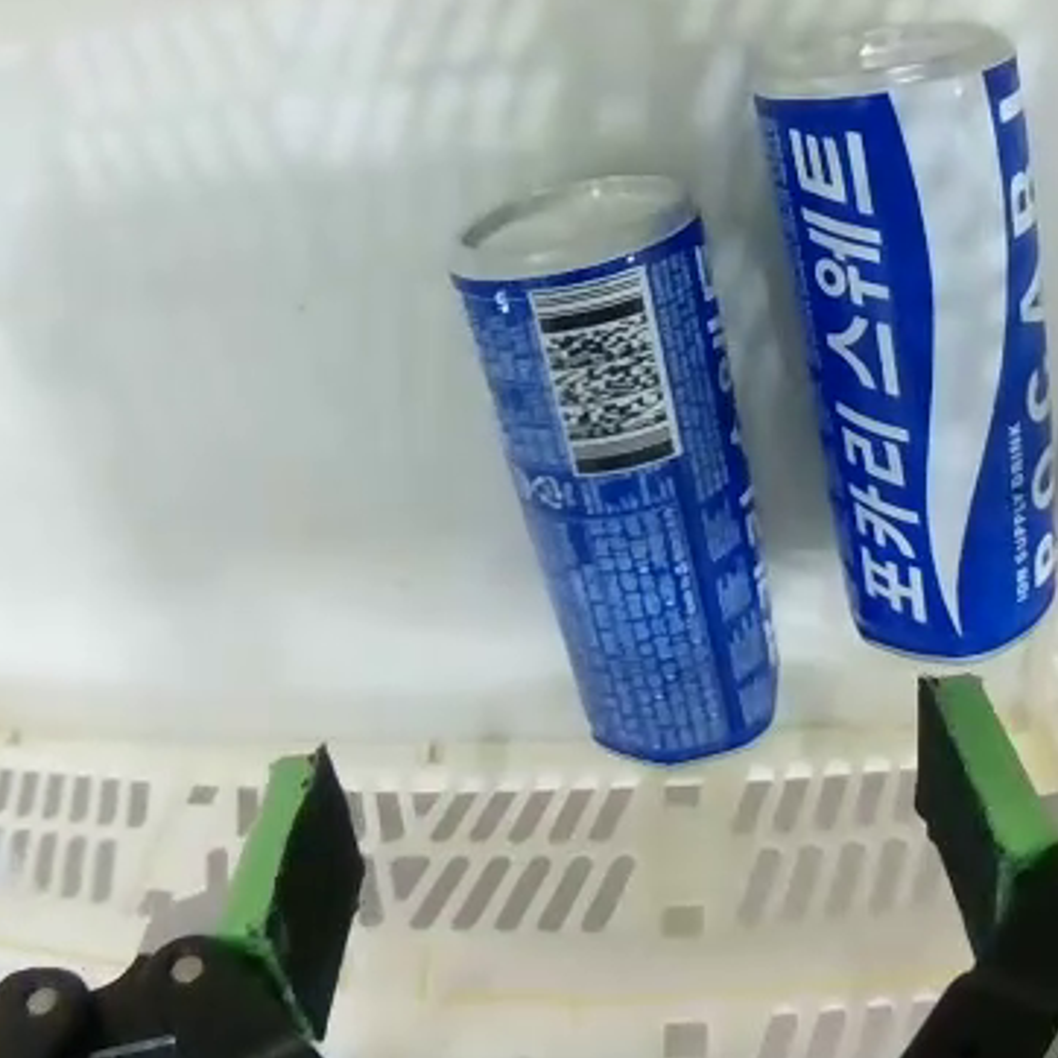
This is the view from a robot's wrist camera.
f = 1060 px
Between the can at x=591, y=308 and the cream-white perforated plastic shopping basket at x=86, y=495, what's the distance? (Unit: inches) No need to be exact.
7 in or so.
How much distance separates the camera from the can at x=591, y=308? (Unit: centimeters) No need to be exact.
It's about 19 cm away.
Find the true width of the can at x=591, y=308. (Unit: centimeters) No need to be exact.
I'd say 5 cm.
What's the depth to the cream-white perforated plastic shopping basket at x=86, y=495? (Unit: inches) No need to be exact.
It's 11 in away.
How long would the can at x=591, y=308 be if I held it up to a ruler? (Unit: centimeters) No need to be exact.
About 13 cm, I think.
